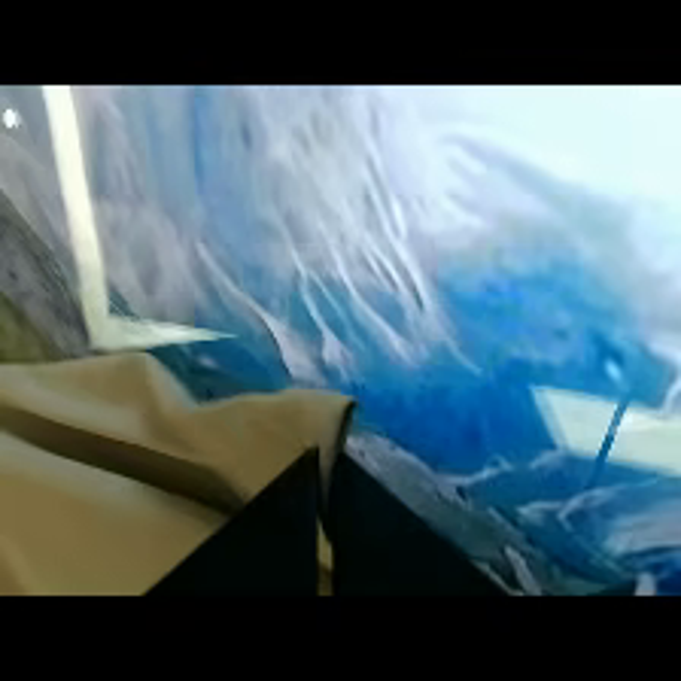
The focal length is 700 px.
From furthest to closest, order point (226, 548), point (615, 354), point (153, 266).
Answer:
1. point (153, 266)
2. point (615, 354)
3. point (226, 548)

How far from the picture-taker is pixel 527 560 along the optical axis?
237 mm

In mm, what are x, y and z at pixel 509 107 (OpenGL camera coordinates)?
(53, 67, -174)

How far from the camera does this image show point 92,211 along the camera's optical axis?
0.271 metres

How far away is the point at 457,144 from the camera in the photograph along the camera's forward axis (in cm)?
18.5

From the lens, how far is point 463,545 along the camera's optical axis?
0.814 ft

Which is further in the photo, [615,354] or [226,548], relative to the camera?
[615,354]

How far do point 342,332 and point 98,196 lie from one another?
0.110 meters

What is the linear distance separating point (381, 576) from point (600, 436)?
124mm

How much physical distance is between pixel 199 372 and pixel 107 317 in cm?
4.9

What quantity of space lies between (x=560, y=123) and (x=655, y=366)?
0.069 meters

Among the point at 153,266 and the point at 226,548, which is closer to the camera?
the point at 226,548

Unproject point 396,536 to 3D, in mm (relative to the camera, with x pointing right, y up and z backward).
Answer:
(17, -27, -119)

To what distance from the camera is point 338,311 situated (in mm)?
233

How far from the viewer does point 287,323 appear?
24.6 centimetres

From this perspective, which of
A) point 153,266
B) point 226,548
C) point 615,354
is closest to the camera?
point 226,548

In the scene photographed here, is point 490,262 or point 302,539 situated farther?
point 490,262

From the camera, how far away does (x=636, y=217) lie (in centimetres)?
17.1

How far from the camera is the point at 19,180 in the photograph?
28.5 cm

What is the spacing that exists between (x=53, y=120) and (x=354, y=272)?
0.131 metres

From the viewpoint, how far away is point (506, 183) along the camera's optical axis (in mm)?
183

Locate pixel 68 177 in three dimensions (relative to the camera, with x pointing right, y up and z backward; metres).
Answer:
(-0.088, 0.077, -0.270)

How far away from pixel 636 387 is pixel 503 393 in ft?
0.123
